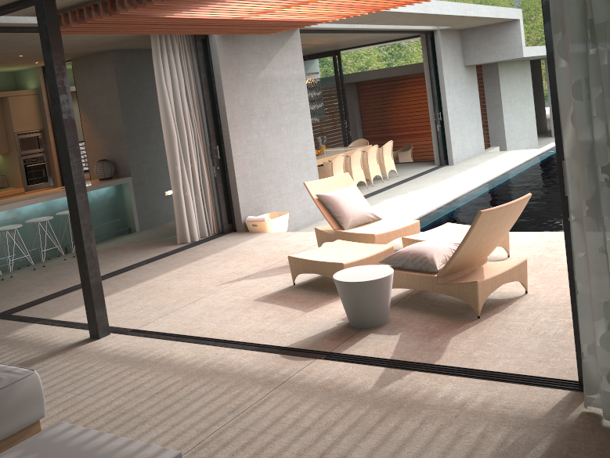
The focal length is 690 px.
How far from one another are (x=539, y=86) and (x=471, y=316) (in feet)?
84.2

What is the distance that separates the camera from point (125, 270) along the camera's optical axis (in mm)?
8449

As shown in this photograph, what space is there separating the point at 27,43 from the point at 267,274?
440 cm

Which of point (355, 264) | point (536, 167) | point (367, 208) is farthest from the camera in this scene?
point (536, 167)

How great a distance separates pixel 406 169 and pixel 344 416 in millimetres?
13436

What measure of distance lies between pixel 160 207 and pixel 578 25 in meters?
9.23

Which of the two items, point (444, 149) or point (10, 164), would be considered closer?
point (10, 164)

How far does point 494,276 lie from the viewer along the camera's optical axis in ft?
17.6

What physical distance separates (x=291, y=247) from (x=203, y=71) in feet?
9.69

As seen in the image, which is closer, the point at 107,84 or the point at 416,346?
the point at 416,346

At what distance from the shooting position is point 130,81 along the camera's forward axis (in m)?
11.0

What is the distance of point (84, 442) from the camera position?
350cm

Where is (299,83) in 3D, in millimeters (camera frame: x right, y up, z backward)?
(-88, 2402, -11270)

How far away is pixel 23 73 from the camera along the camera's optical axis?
12014mm

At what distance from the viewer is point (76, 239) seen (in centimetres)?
580

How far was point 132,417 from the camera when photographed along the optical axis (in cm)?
431

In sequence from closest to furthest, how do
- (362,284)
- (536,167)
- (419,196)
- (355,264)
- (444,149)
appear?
(362,284) → (355,264) → (419,196) → (536,167) → (444,149)

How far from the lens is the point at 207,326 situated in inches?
234

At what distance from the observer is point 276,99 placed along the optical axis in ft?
35.2

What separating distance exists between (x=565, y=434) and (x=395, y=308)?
7.71 ft

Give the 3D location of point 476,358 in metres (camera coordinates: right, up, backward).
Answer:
(1.10, -0.83, -4.59)

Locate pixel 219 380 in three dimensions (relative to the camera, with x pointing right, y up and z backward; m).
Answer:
(-0.57, -1.00, -4.72)

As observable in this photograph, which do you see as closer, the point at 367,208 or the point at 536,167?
the point at 367,208
